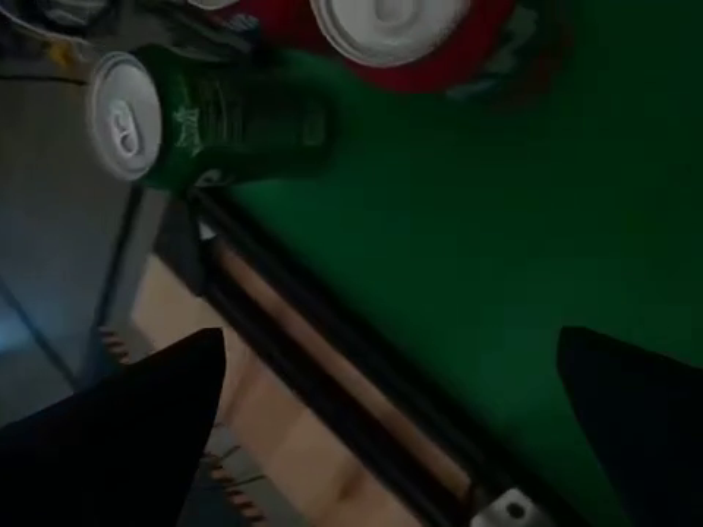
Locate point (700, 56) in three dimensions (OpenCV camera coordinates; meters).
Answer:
(0.144, -0.085, 0.197)

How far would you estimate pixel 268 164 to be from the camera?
253 millimetres

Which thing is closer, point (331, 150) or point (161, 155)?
point (161, 155)

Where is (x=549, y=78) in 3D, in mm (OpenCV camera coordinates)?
(94, -88, 227)

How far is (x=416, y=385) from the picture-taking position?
0.296 metres

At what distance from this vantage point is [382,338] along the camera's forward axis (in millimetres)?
308

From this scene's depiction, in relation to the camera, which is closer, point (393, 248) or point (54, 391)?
point (393, 248)

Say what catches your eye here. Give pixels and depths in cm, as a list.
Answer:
- green can (201, 119): 20.5 cm
- red can (402, 34): 13.3 cm

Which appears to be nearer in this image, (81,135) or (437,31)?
(437,31)

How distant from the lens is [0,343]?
2.762 metres

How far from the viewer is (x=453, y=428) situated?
0.930 ft

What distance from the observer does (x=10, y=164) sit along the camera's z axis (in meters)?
2.270

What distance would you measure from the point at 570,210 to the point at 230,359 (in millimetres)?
271

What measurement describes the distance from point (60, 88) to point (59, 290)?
95.1 cm

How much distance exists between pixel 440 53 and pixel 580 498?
24.9 cm

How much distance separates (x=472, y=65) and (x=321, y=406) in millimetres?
251

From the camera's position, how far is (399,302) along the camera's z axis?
0.297 metres

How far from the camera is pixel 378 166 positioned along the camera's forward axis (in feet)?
0.932
